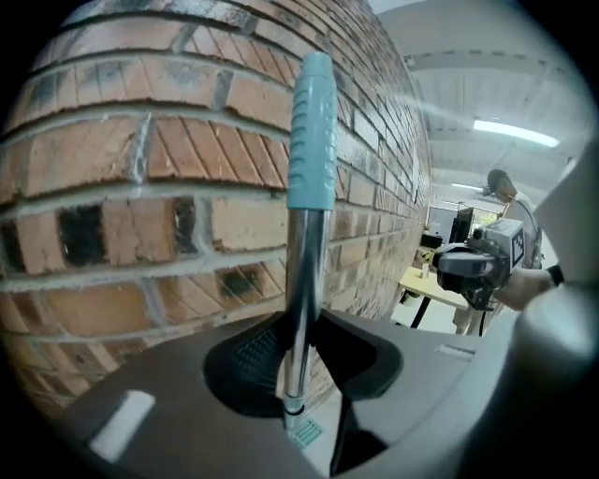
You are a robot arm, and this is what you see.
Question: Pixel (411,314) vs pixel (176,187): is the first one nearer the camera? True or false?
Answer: false

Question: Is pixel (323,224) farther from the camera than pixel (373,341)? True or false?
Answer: true

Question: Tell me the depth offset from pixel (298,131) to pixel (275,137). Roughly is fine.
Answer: Around 2 inches, I think.

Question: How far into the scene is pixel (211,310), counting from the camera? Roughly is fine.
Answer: 5 inches or so.

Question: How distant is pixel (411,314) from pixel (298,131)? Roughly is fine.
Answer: It's about 94 inches.

